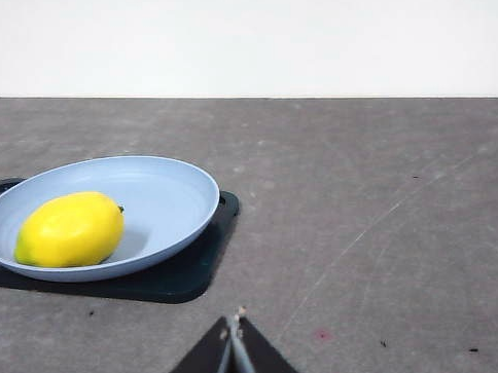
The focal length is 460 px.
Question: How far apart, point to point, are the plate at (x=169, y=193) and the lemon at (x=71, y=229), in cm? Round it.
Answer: 13 cm

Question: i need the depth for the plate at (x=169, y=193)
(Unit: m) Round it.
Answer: 0.44 m

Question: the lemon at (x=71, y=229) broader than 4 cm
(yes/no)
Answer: Yes

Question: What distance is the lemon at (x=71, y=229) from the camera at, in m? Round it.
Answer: 0.32 m

